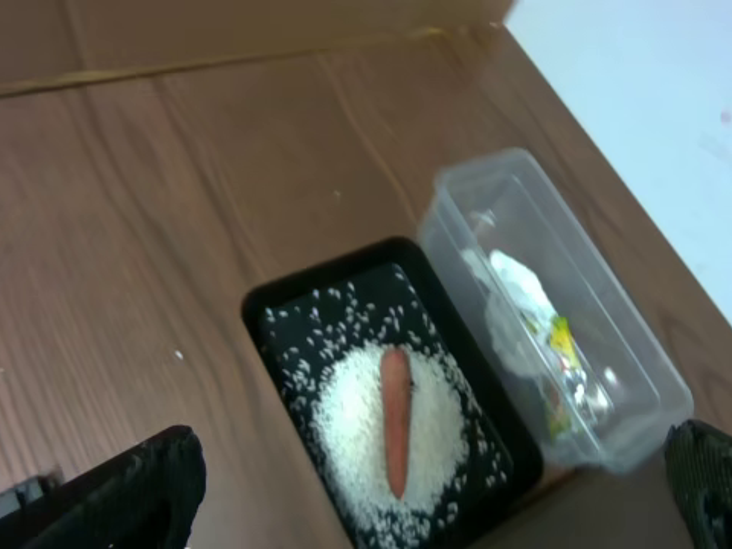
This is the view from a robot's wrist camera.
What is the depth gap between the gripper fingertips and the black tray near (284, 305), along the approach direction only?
Looks like 339 mm.
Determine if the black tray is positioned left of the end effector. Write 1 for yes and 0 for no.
1
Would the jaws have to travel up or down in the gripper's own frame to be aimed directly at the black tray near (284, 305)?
The gripper should go down.
